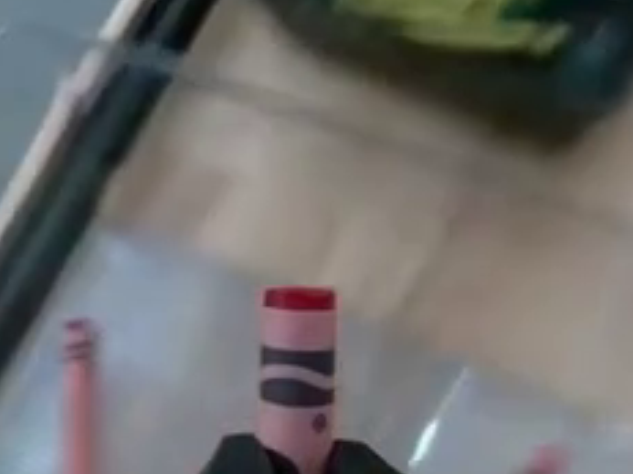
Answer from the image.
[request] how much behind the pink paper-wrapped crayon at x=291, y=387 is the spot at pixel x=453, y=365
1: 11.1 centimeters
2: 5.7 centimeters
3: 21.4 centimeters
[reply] 3
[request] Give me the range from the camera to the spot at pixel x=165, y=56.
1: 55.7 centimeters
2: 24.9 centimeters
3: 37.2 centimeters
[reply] 3
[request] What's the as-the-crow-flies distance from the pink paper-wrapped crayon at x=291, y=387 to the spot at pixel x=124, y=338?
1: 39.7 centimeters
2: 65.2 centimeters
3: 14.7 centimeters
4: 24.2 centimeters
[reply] 4
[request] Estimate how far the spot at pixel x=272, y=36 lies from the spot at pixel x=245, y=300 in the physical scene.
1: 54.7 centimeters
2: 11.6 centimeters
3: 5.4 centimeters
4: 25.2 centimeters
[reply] 2
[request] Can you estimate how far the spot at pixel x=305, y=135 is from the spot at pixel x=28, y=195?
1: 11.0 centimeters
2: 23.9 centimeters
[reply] 1
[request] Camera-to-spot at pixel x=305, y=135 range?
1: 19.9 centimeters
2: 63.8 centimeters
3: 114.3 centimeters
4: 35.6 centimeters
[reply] 4
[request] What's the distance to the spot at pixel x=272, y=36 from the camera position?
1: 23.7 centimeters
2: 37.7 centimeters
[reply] 2
